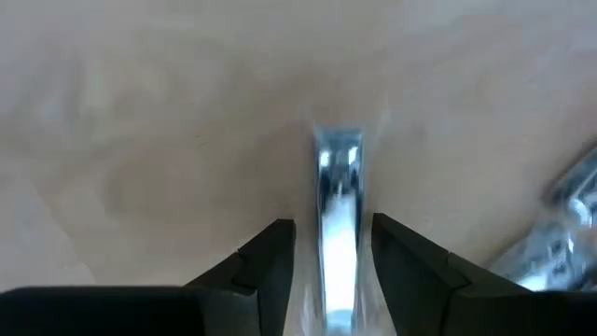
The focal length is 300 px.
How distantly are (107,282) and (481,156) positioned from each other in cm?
12.7

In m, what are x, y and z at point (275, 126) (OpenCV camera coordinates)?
(-0.007, -0.013, 0.087)

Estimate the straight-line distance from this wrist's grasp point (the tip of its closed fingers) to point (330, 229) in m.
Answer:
0.011

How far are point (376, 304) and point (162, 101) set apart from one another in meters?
0.098

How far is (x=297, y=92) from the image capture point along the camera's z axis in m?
0.085

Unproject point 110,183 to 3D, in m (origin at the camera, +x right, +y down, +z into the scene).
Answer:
(-0.057, 0.003, 0.090)

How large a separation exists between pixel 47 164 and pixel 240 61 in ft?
0.212

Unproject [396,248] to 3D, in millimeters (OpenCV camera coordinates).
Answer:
(26, 21, 81)

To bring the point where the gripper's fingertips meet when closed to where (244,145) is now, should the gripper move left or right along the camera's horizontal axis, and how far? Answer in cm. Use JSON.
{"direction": "left", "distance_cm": 2.7}

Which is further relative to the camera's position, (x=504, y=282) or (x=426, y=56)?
(x=426, y=56)

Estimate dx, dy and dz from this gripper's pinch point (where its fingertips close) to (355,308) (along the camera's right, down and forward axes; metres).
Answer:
(0.010, 0.031, 0.000)

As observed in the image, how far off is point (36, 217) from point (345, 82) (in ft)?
0.333

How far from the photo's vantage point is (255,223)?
0.095 meters

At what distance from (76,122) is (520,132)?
0.426 feet

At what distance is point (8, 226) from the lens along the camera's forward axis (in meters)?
0.092

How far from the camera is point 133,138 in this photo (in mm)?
86

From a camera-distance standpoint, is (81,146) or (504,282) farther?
(81,146)

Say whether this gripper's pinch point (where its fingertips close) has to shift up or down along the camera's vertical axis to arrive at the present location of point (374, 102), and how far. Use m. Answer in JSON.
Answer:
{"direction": "up", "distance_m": 0.039}

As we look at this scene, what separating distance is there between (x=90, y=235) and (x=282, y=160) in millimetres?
65

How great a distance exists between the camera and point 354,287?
10.6 centimetres

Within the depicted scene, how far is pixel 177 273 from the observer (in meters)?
0.099

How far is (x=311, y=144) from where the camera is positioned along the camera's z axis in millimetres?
89

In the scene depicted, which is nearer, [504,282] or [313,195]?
[504,282]

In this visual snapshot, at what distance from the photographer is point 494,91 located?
0.087 metres

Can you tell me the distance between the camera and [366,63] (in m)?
0.083
